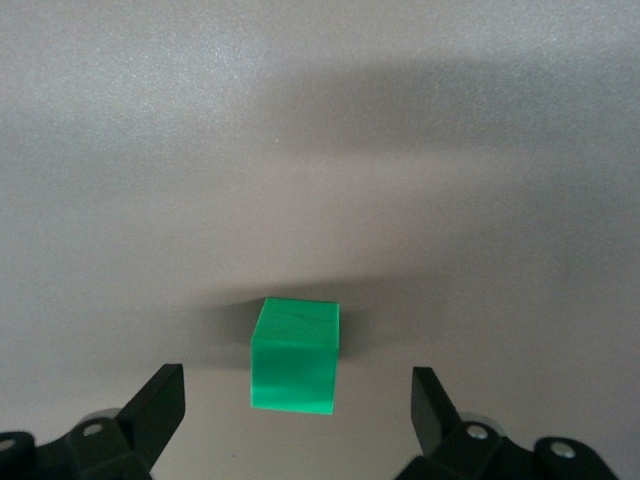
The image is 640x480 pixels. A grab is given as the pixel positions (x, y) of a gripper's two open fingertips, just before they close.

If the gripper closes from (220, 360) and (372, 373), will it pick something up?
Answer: Yes

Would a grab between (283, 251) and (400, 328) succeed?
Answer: No

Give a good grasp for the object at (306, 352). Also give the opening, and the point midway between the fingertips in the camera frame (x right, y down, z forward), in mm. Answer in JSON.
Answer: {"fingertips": [[234, 336], [360, 347]], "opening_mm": 55, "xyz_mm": [-11, 43, 169]}

